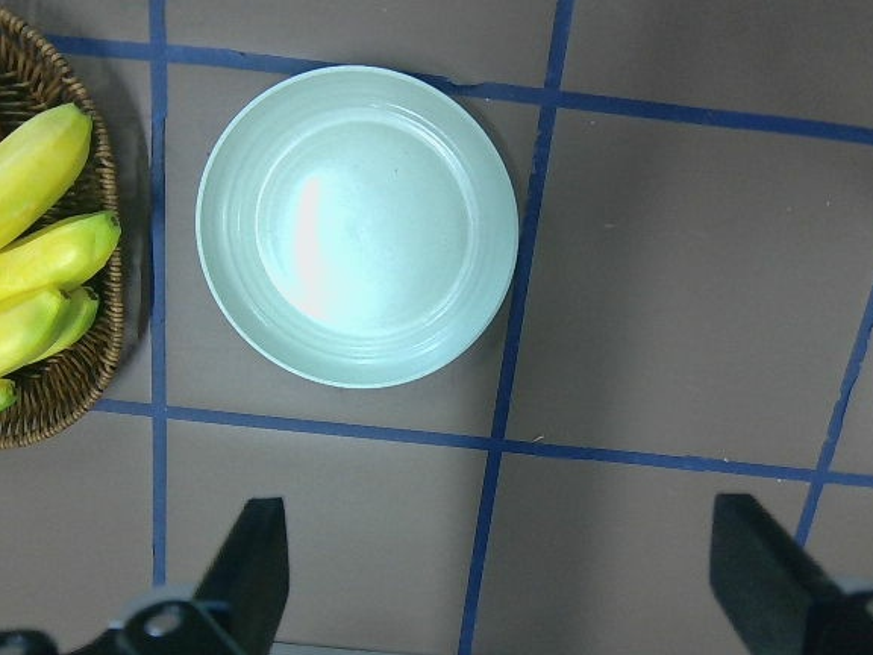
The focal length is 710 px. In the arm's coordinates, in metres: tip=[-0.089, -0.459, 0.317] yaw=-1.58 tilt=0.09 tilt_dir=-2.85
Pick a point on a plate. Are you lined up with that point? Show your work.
Plate: at (359, 222)
Spot straight below the gripper: (462, 261)
Offset right in the picture ≈ -0.064 m
Offset up in the picture ≈ 0.026 m
Picture right, in the arm's axes = (cos(yaw), sin(yaw)) = (cos(-1.58), sin(-1.58)) = (-0.009, -1.000)
Picture up, in the arm's axes = (-sin(yaw), cos(yaw)) = (1.000, -0.009)
Move = offset right × picture right + offset up × picture up = -0.064 × (-0.009, -1.000) + 0.026 × (1.000, -0.009) = (0.027, 0.064) m
Goal = tip + move = (-0.089, -0.459) + (0.027, 0.064) = (-0.062, -0.395) m
Length of the move = √(0.027² + 0.064²) = 0.069 m
Lined up (within 0.02 m)? 0.069 ≥ 0.02, so no
